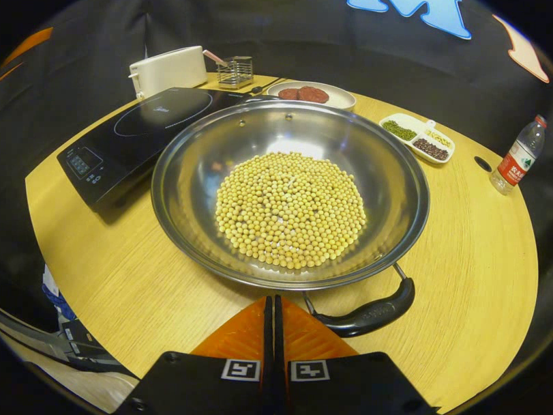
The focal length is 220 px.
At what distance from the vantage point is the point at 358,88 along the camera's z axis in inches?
21.83

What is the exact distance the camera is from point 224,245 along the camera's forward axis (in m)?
0.20

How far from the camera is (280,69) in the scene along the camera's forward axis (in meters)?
0.63

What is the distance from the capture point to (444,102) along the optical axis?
423 mm

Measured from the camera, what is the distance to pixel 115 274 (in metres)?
0.18

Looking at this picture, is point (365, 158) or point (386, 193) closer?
point (386, 193)

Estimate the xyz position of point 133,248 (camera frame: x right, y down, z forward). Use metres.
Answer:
(-0.160, 0.052, 0.203)

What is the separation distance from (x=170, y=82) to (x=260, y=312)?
2.116 ft

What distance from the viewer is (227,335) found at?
0.302 feet

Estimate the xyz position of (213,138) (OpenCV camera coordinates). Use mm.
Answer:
(-78, -97, 254)

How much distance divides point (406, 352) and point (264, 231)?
0.20m

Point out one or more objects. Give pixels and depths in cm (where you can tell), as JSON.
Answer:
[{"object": "black induction cooktop", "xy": [144, 131], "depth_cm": 27.9}, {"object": "white toaster", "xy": [168, 71], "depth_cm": 43.1}, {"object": "water bottle", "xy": [515, 162]}, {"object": "wide steel pot", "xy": [403, 183]}, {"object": "wire holder", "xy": [235, 72]}]

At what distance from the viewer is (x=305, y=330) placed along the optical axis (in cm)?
9.7

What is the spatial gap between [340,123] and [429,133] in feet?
0.98

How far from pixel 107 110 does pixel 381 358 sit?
1.50 metres

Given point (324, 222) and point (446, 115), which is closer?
point (324, 222)

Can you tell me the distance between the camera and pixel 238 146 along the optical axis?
0.913 feet

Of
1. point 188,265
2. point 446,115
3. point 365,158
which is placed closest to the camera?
point 188,265
